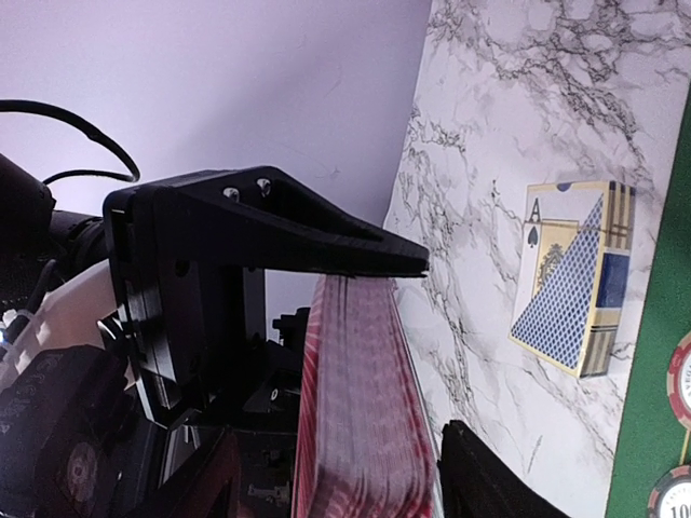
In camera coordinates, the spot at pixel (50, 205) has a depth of 5.3 in.
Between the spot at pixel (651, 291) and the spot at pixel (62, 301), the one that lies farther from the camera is the spot at pixel (651, 291).
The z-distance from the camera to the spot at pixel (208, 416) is 5.1 in.
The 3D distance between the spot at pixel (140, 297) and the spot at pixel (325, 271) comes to 2.5 in.
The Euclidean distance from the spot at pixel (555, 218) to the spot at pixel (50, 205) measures 9.6 in.
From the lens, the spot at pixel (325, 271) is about 4.1 in away.
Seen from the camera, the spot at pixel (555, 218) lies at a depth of 6.6 in.
